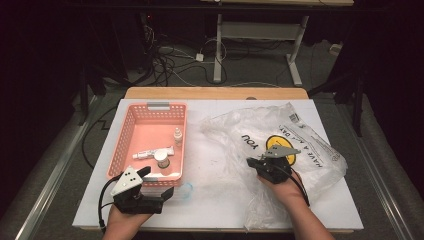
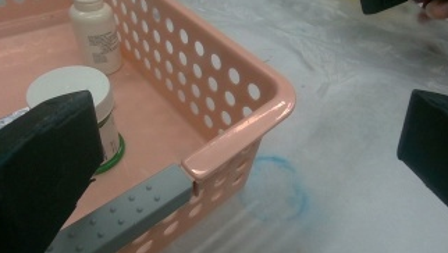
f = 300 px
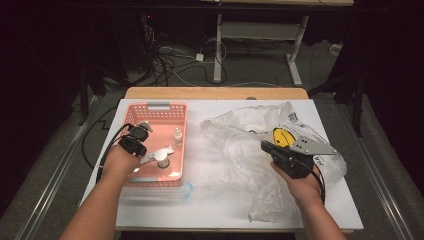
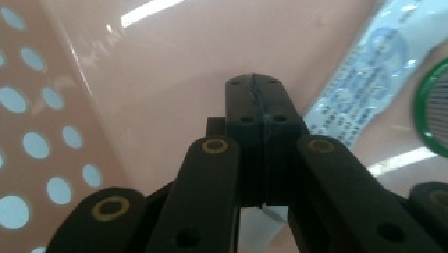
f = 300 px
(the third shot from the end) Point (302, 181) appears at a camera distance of 20.3 cm.
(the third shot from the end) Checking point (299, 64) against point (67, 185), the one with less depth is point (67, 185).
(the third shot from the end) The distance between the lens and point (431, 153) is 7.4 cm.
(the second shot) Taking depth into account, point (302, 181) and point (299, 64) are 13.1 cm apart.
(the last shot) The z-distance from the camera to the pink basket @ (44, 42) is 11.9 cm.
